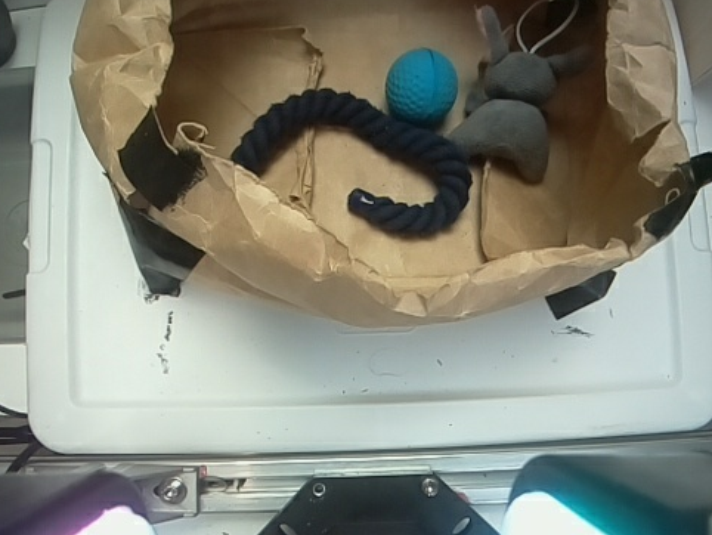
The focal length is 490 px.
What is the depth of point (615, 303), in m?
0.276
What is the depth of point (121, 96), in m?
0.173
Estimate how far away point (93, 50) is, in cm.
19.3
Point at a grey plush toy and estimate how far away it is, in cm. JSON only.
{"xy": [504, 124], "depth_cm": 25.5}
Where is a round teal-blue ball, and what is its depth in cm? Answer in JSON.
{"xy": [421, 76], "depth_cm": 25.6}
